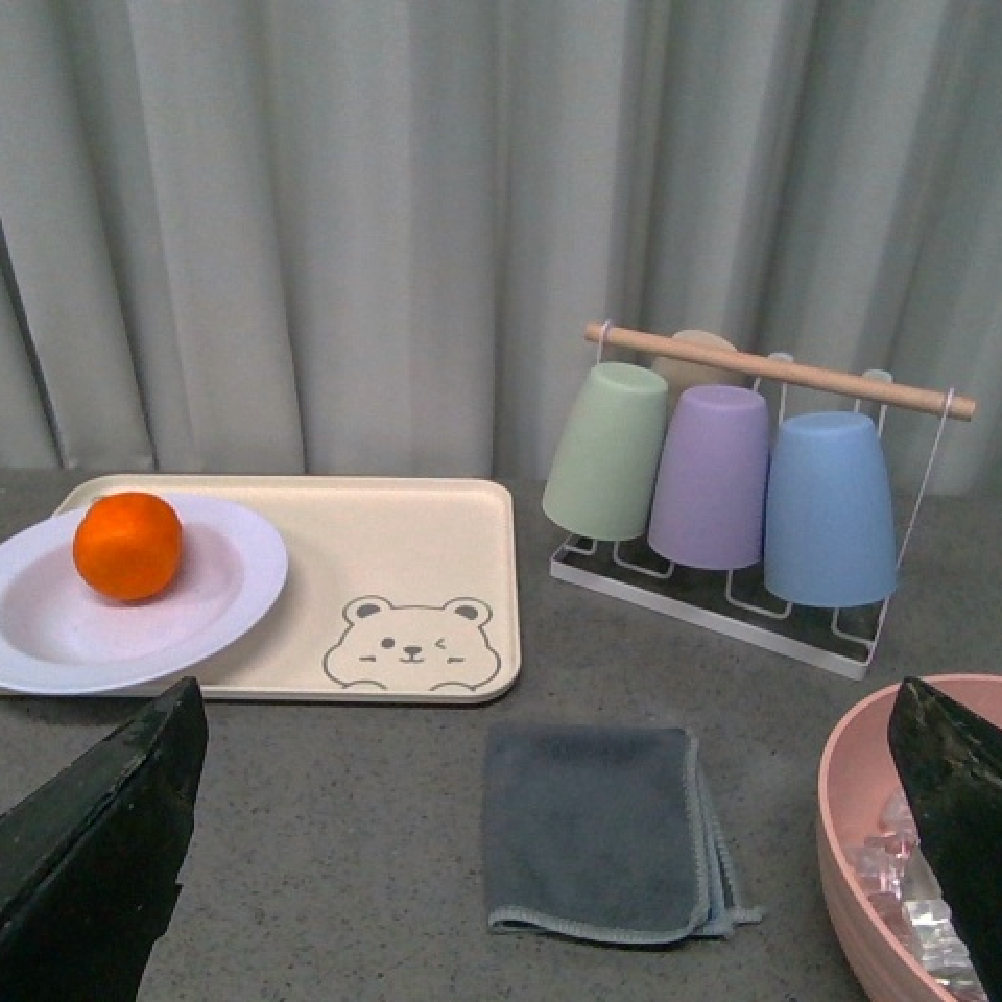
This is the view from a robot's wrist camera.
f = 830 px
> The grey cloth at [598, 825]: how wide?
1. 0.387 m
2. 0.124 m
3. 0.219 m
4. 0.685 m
2
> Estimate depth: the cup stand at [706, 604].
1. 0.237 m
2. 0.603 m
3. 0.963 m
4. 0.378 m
2
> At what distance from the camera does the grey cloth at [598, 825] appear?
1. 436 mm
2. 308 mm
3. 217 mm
1
